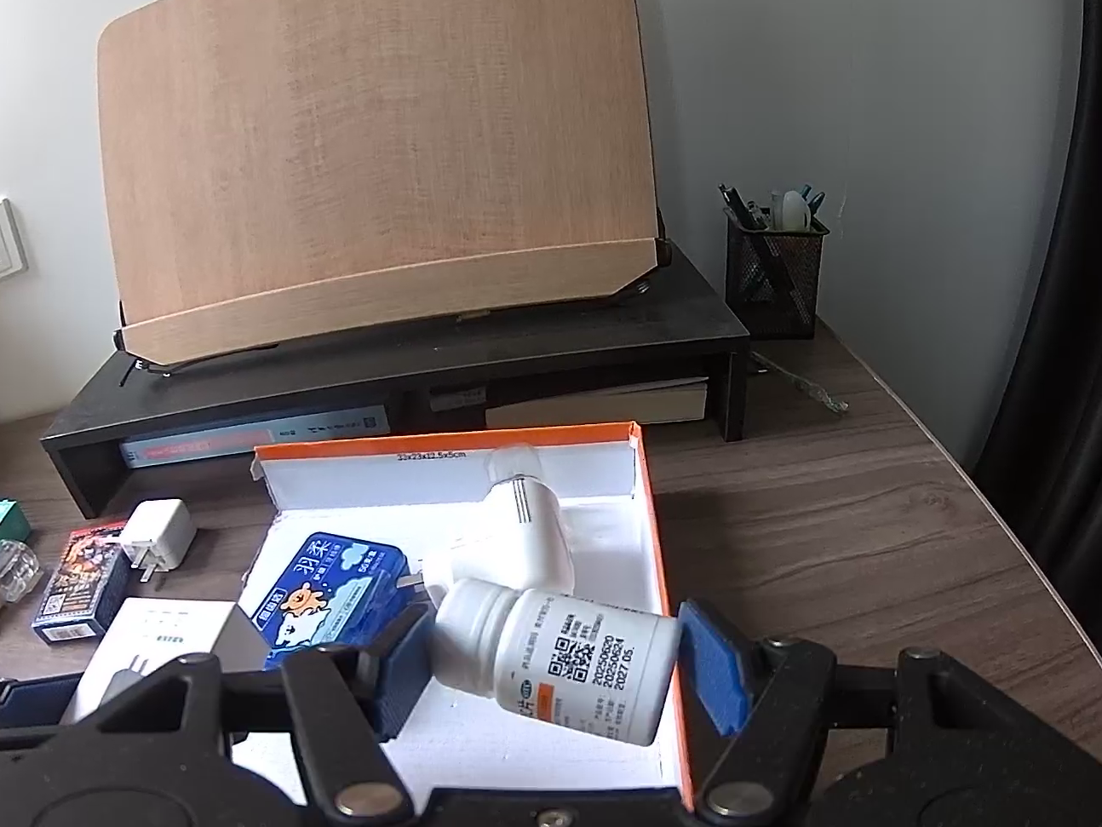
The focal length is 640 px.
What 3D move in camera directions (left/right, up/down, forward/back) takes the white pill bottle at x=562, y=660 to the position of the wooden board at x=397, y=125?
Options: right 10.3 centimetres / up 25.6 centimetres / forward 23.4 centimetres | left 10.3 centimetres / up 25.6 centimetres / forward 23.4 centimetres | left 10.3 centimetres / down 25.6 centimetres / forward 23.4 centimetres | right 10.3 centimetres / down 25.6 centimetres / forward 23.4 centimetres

left 10.3 centimetres / up 25.6 centimetres / forward 23.4 centimetres

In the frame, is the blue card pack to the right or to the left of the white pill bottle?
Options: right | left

left

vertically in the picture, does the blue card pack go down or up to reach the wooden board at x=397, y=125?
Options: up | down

up

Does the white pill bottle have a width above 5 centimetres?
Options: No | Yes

No

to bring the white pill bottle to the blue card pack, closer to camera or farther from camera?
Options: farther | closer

farther

